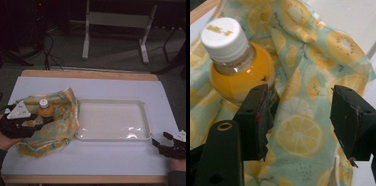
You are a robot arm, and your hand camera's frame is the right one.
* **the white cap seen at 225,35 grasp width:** 2.8 centimeters
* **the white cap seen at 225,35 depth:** 11.4 centimeters
